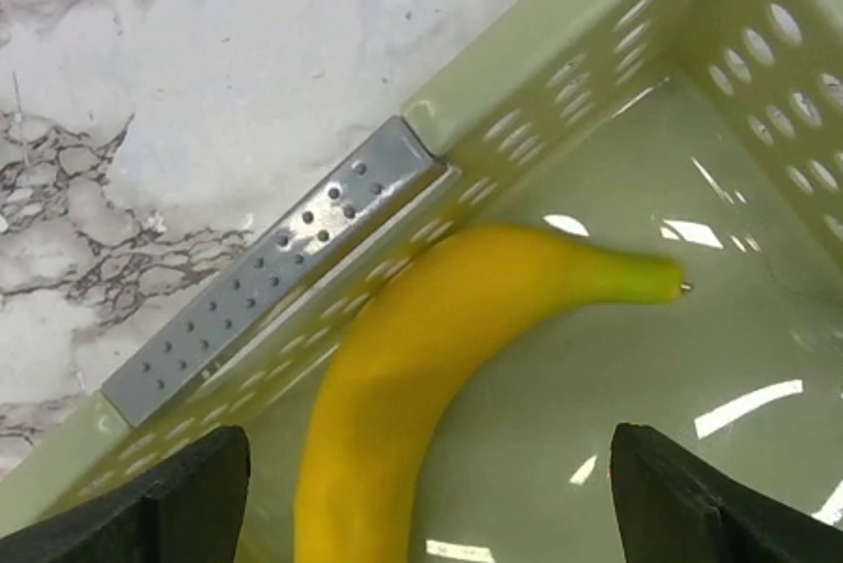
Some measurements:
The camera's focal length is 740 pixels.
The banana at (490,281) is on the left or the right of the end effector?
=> Right, that's it.
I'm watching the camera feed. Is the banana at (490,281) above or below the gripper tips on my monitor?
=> The banana at (490,281) appears above the gripper tips in the image.
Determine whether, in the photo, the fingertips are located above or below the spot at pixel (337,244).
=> In the photo, the fingertips are below the spot at pixel (337,244).
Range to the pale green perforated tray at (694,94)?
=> Close to 188 millimetres.
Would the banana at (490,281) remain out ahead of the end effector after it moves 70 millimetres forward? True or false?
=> False
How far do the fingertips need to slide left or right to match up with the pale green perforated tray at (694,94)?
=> Probably 67 millimetres to the right.
